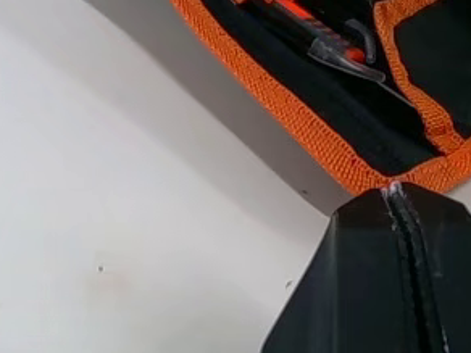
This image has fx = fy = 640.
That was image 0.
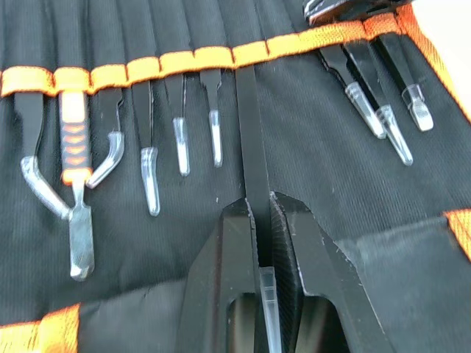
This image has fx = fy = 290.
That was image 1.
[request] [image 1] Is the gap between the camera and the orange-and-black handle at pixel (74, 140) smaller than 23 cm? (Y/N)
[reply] Y.
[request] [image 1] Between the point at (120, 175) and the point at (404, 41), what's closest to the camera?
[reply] point at (120, 175)
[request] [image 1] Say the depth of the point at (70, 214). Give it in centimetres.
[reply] 10.6
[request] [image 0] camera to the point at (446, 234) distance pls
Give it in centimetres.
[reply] 7.3
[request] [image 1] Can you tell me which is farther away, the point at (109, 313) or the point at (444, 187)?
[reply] point at (444, 187)
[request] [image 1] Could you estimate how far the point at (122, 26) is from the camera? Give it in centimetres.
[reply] 13.9
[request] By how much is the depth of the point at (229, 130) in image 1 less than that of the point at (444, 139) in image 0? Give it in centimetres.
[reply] 5.7
